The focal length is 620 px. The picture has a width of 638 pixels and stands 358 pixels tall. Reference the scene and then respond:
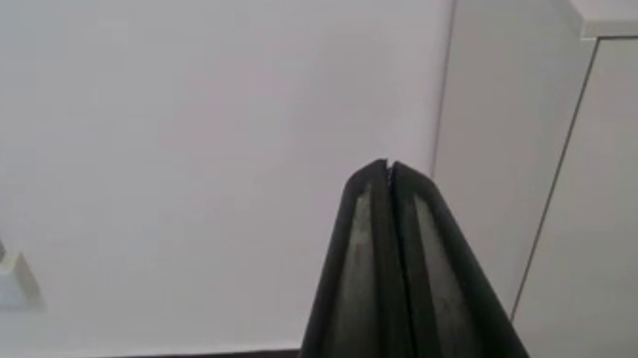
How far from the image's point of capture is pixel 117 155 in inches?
27.14

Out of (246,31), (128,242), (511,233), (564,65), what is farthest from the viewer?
(128,242)

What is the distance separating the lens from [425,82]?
638mm

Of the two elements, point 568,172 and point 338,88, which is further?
point 338,88

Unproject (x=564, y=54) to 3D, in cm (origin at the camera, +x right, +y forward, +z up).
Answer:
(12.8, 32.5, 6.5)

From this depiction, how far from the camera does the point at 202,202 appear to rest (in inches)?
29.16

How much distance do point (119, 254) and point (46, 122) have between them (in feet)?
0.674

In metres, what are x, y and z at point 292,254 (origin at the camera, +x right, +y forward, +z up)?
(-0.034, 0.806, -0.097)

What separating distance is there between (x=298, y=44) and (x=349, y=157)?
147 millimetres

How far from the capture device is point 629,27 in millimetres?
295

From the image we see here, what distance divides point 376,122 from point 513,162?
26.1cm

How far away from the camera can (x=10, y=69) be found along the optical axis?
24.31 inches

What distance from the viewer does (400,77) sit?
2.073ft

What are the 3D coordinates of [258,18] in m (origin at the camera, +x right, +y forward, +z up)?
(-0.056, 0.590, 0.149)

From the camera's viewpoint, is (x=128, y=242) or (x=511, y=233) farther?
(x=128, y=242)

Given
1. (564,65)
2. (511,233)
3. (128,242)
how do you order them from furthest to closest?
1. (128,242)
2. (511,233)
3. (564,65)

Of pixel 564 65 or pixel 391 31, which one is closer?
pixel 564 65

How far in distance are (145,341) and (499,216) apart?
64.1 centimetres

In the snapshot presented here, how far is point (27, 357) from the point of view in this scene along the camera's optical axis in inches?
36.89

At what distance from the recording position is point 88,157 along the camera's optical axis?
2.265 feet

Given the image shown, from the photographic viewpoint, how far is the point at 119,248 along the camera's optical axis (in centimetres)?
78.6

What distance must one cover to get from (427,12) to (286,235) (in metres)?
0.328

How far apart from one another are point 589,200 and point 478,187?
0.511 ft
